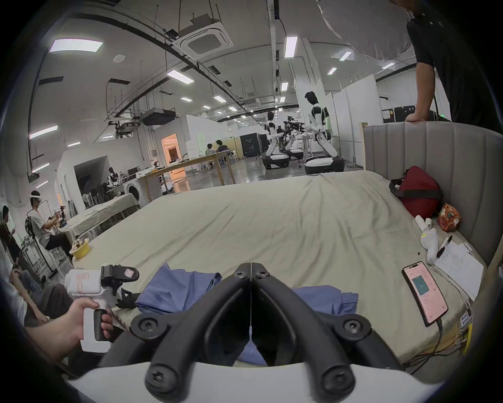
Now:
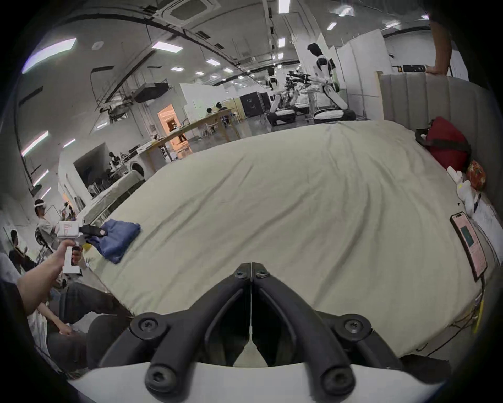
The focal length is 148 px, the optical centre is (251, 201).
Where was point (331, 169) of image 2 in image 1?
[295, 227]
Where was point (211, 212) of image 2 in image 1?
[193, 253]
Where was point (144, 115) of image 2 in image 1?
[148, 139]
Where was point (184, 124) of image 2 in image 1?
[183, 159]
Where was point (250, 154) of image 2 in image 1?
[234, 203]
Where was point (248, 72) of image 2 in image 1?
[251, 112]
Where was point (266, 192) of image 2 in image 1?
[237, 243]
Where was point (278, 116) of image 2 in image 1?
[272, 160]
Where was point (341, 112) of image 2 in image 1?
[330, 159]
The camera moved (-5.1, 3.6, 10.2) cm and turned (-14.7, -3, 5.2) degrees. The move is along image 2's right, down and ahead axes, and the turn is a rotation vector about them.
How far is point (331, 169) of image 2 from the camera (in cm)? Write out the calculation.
Same point in image 1: (295, 227)
Lens distortion: too large to triangulate
Estimated depth ≈ 37.8 cm
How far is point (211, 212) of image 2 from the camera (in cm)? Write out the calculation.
Same point in image 1: (193, 253)
Lens distortion: too large to triangulate
Estimated depth ≈ 38.1 cm
